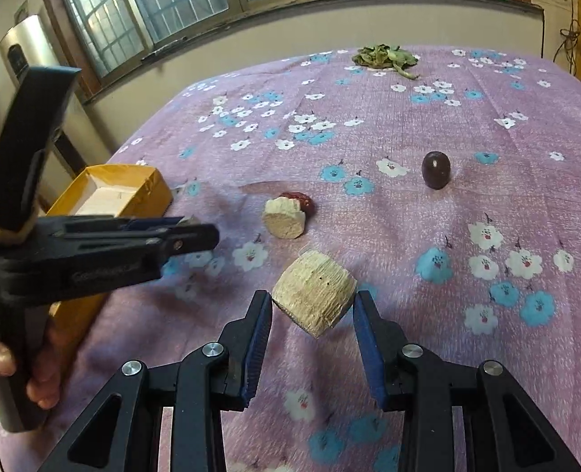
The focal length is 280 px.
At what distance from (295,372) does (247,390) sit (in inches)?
2.98

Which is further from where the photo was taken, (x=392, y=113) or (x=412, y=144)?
(x=392, y=113)

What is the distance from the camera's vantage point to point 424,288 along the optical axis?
0.142 metres

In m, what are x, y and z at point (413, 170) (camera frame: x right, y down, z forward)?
(0.099, -0.053, 0.204)

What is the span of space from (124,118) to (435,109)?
192.4cm

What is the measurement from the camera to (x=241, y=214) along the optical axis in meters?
0.226

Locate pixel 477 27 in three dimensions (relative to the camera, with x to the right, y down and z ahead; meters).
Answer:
(0.732, -0.833, 0.670)

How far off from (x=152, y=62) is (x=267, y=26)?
0.706 meters

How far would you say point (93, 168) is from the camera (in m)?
0.339

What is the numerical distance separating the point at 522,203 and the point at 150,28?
1.881 meters

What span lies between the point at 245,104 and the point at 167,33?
1468 mm

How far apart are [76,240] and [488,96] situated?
0.419m

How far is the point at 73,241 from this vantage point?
0.316ft

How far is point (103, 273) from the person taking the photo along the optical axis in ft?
0.300

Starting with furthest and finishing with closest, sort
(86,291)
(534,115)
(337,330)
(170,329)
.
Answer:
(534,115), (170,329), (337,330), (86,291)

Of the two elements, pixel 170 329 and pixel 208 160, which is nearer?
pixel 170 329

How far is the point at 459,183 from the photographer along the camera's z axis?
0.180m

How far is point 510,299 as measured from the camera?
119mm

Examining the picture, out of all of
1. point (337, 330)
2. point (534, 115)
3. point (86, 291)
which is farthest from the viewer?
point (534, 115)

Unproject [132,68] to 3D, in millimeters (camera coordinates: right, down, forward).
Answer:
(-1024, -1034, 1297)

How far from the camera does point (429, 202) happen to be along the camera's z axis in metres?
0.179

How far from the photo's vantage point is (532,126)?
19.5cm

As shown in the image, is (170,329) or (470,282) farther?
(170,329)
